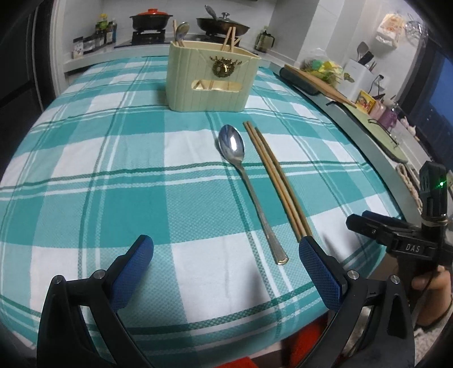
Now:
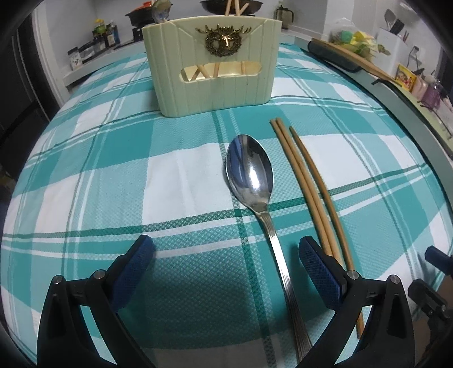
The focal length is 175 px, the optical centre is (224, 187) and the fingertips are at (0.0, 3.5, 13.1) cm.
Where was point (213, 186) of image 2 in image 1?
[210, 150]
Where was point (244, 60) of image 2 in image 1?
[231, 81]
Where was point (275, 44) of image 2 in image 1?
[254, 73]
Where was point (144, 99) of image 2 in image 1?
[152, 96]
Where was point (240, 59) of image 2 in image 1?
[229, 80]
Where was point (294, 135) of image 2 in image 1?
[257, 131]
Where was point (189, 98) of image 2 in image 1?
[193, 100]
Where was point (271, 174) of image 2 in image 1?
[243, 148]
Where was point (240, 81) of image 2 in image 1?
[227, 95]
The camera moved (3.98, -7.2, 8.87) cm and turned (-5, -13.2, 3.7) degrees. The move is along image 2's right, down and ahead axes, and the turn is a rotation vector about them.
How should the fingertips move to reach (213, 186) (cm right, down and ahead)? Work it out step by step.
Same point in image 1: (210, 150)
Lens distortion: small
Without the rotation = (210, 150) rotated by (5, 13.2, -3.7) degrees = (248, 133)
Shift in y = 133 - 186 = -53 px
Pixels from centre = 133 - 187 = -54 px
Depth = (focal length · move down - pixels from centre · move ahead) / shift = (175 · (-7.2) - (-54) · 8.87) / (-53) = (-1260 - (-478.98)) / (-53) = -781.02 / (-53) = 14.7 cm
Right of the camera = (x - centre x) · depth / focal length = (213 - 224) · 14.7 / 175 = -0.9 cm
Down from the camera = (y - centre y) · depth / focal length = (186 - 187) · 14.7 / 175 = -0.1 cm
From the fingertips = (right, down, depth) - fingertips = (-0.9, -0.1, 14.7) - (0.0, 3.5, 13.1) = (-0.9, -3.6, 1.6) cm
Is that point where the fingertips would close? no
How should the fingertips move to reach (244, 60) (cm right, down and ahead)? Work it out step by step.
Same point in image 1: (231, 81)
Lens distortion: too large to triangulate
Depth ≈ 15.9 cm
Right of the camera ≈ 2.2 cm
Down from the camera ≈ -14.4 cm
From the fingertips = (right, down, depth) - fingertips = (2.2, -14.4, 15.9) - (0.0, 3.5, 13.1) = (2.2, -17.9, 2.8) cm
Is that point where the fingertips would close? no
